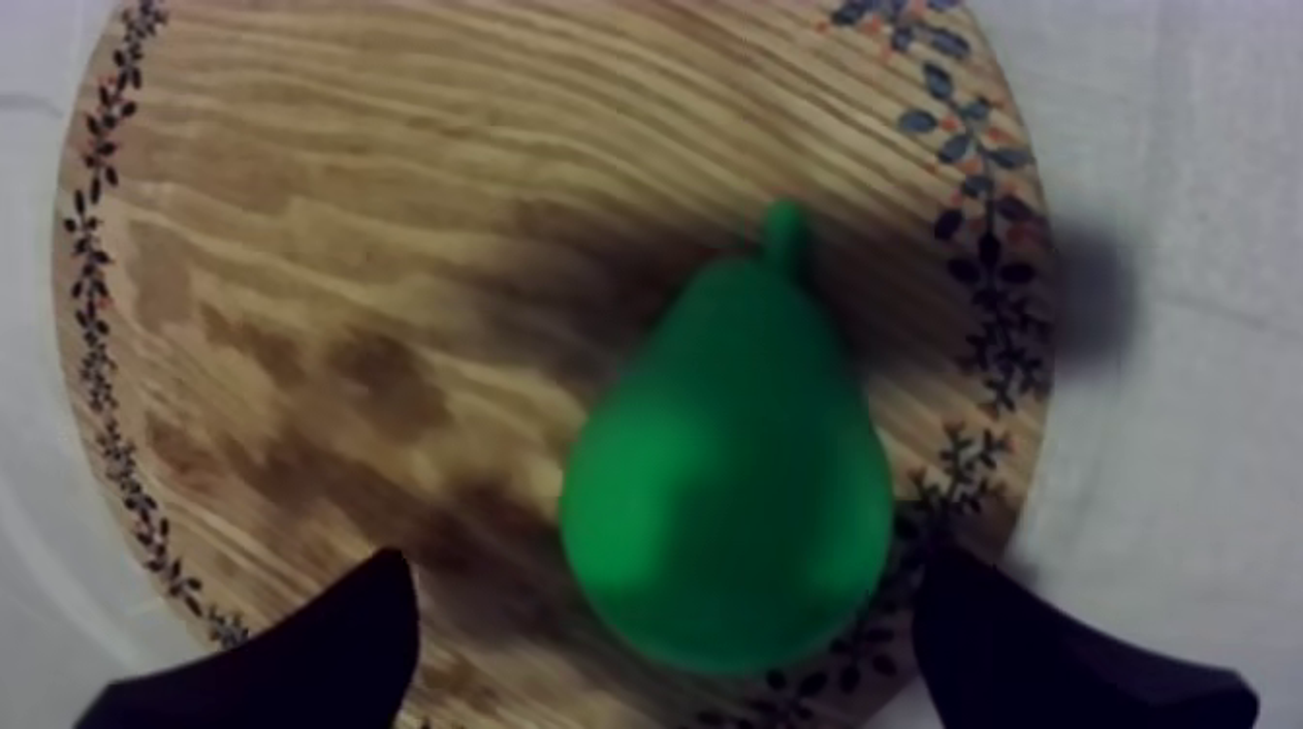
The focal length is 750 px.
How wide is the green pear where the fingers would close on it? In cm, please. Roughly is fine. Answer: 6 centimeters.
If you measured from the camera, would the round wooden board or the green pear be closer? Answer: The green pear.
